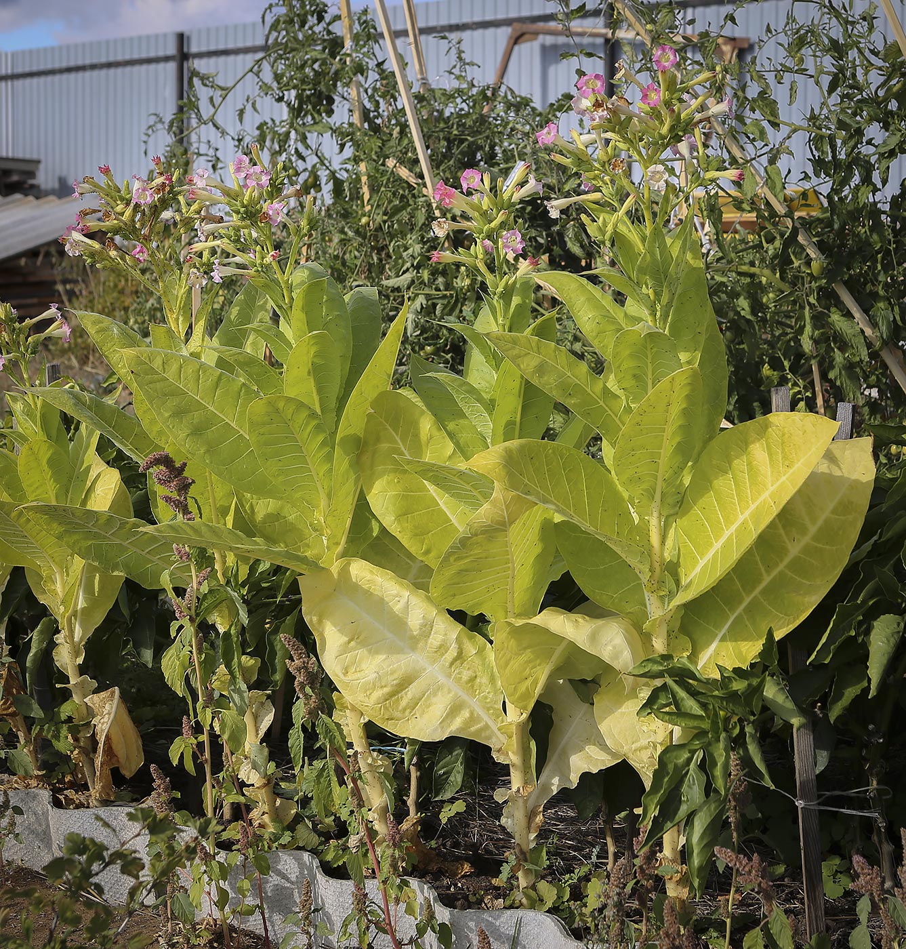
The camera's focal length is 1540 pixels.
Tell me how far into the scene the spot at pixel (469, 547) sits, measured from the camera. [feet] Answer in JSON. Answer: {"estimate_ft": 6.3}
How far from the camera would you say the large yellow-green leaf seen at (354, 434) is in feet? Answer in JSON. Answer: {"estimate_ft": 6.9}
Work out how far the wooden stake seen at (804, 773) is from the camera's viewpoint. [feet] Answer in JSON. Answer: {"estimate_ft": 6.4}
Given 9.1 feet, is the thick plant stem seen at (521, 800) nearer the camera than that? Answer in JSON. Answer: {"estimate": true}
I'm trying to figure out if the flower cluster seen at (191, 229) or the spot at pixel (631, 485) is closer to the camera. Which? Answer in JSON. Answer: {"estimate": "spot at pixel (631, 485)"}
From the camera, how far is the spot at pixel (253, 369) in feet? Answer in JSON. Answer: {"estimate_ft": 7.1}
